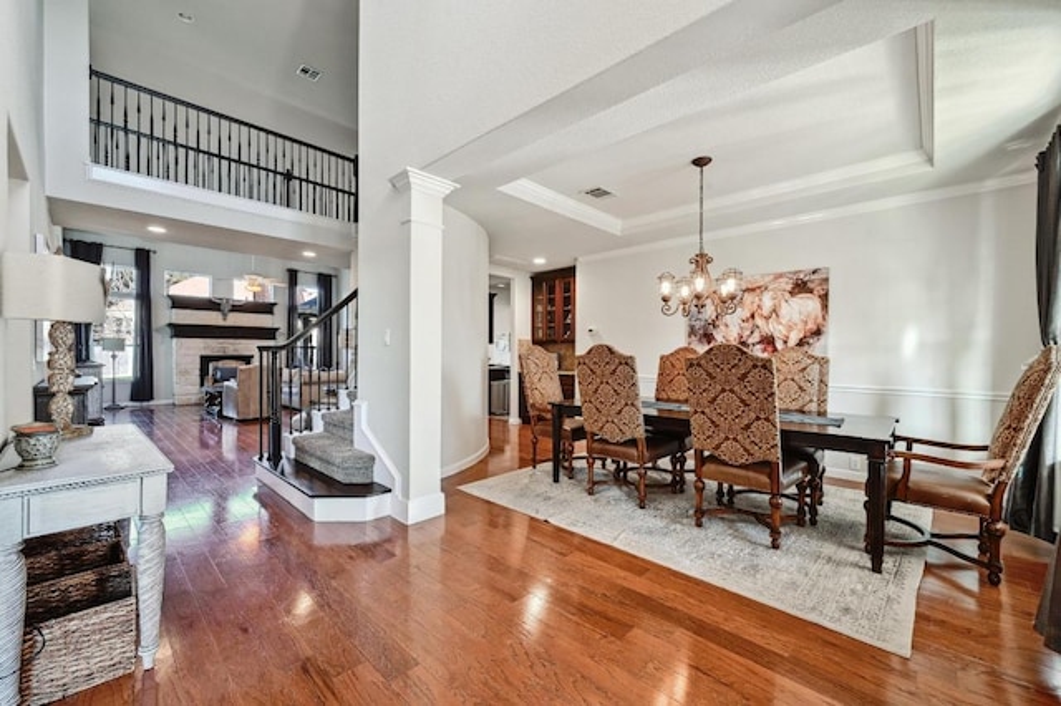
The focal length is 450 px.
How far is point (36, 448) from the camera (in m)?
1.56
